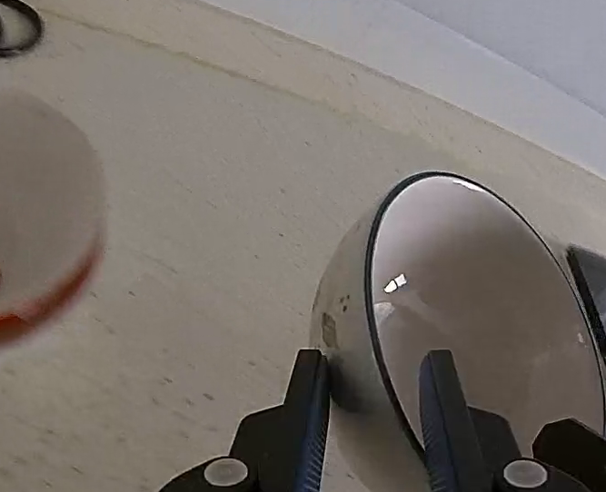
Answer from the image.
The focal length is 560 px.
- hey which is further back, the surface at 131,309 or the white dark-rimmed ceramic bowl @ 471,330
Tell me briefly.
- Farther: the surface at 131,309
- From this vantage point, how far off is the surface at 19,30? Tell me briefly.
- Roughly 32.1cm.
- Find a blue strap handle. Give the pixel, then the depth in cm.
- I can't answer that: there isn't a blue strap handle in the photo.
- the depth at the surface at 389,137? Tell me briefly.
- Roughly 42.6cm.
